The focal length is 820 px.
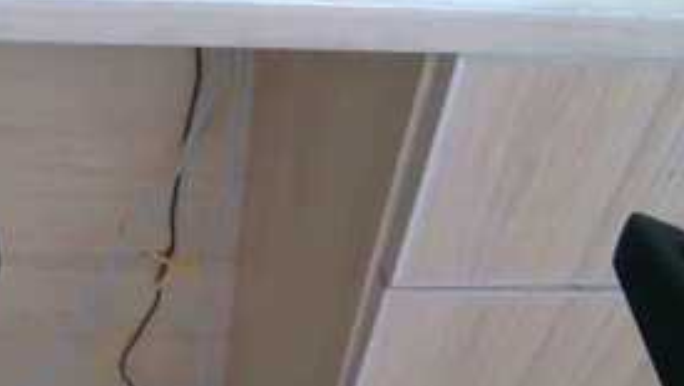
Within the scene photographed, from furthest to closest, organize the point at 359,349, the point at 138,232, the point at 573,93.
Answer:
the point at 138,232 > the point at 359,349 > the point at 573,93

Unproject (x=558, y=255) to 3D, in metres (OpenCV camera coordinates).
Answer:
(0.100, 0.031, 0.397)

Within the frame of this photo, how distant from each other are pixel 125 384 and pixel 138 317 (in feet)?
0.54

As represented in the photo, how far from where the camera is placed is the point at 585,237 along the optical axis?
0.39 meters

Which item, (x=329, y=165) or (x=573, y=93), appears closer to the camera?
(x=573, y=93)

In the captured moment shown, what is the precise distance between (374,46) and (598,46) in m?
0.08

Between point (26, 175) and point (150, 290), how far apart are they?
0.25 m

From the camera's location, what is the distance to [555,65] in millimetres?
320

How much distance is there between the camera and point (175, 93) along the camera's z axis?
90.4cm

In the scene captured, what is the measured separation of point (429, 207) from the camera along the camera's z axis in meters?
0.36

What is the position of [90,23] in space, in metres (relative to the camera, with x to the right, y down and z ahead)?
(-0.083, -0.055, 0.270)

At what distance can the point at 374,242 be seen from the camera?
15.24 inches

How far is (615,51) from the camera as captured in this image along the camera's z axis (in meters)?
0.32

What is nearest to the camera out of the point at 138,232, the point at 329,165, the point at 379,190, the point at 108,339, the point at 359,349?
the point at 379,190

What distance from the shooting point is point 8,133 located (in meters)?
0.91

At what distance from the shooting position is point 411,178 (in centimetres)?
35.3

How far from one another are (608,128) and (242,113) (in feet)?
2.04

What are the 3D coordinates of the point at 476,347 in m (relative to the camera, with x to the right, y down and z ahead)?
(0.070, 0.082, 0.437)

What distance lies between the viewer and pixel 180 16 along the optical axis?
0.901 feet

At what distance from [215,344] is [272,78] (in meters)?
0.59

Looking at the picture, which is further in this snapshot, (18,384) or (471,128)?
(18,384)

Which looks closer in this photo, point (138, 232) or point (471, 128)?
point (471, 128)

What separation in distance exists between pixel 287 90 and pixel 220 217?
41.3 centimetres
